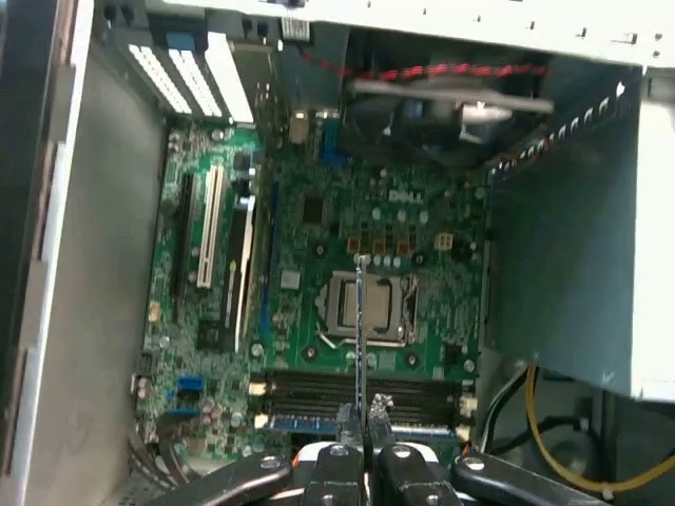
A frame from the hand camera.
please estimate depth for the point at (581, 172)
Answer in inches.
8.7

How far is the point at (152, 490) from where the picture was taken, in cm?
28.7

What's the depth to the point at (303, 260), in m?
0.311

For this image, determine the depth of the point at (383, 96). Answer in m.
0.180

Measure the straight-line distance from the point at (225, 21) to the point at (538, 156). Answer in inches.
8.0

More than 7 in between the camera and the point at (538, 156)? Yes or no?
yes

